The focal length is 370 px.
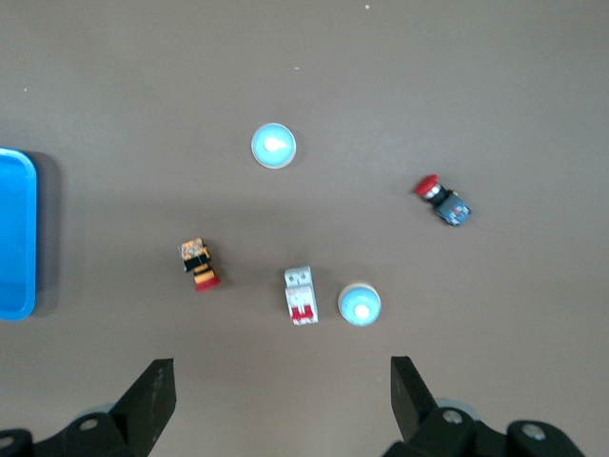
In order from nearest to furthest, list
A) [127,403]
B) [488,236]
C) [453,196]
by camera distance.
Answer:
[127,403]
[453,196]
[488,236]

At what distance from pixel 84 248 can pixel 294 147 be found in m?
0.368

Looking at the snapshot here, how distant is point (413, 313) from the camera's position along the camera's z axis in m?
0.573

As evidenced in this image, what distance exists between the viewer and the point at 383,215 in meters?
0.553

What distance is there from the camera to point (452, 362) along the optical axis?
58.2cm

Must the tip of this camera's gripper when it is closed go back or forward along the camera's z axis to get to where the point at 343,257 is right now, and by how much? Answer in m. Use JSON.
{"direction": "forward", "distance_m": 0.401}

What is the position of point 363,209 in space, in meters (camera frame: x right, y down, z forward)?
(0.086, -0.030, 0.553)

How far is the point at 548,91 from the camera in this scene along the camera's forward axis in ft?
1.693

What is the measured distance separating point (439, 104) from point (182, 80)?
0.374m

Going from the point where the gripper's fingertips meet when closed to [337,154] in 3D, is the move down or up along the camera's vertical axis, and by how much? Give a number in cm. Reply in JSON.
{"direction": "up", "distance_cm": 17.0}

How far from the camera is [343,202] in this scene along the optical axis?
0.553 metres

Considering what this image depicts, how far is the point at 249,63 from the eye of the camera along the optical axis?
1.731ft

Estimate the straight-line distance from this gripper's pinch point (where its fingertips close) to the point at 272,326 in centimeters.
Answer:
43.3

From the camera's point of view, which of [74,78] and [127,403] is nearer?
[127,403]

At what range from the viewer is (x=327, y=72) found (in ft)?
1.724

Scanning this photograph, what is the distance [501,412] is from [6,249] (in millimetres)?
836

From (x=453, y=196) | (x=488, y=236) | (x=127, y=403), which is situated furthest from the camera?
(x=488, y=236)

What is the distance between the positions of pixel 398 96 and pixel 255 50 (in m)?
0.215

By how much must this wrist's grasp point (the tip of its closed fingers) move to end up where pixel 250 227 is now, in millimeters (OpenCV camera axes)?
(-74, -64, 399)

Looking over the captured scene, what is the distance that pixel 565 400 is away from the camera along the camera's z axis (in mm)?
583

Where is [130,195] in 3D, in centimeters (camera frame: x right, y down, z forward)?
(-26.9, -5.3, 56.2)

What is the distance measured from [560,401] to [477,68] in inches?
21.01

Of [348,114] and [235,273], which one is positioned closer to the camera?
[348,114]

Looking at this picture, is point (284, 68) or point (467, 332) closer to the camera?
point (284, 68)

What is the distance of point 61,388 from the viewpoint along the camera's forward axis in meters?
0.615

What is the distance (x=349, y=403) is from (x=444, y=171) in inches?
15.60

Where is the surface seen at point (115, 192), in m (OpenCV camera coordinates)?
(-0.293, -0.057, 0.563)
